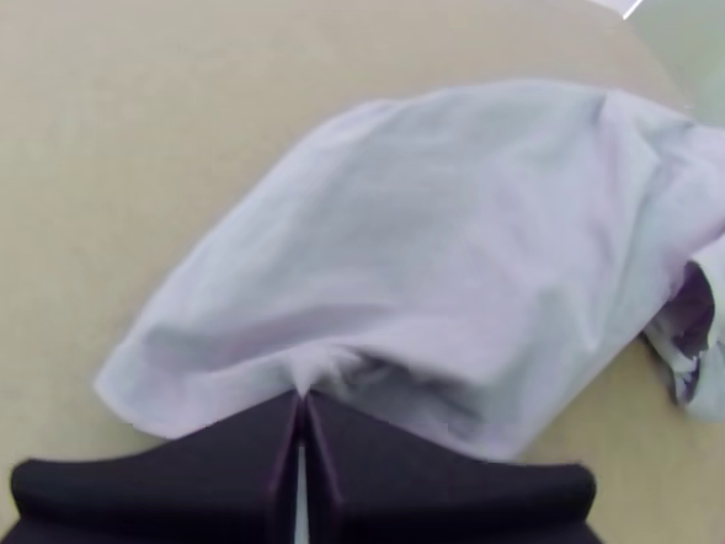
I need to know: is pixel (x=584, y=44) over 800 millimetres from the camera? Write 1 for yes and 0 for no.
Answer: 0
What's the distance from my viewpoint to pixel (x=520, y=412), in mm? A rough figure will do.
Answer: 168 millimetres.
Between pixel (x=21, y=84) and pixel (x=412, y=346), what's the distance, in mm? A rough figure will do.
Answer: 268 millimetres.
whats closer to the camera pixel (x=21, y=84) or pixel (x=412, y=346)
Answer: Pixel (x=412, y=346).
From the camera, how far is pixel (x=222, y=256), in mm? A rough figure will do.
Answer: 144 millimetres.
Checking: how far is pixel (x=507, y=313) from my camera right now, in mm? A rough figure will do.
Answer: 168 millimetres.
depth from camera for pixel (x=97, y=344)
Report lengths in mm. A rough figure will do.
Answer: 152 millimetres.
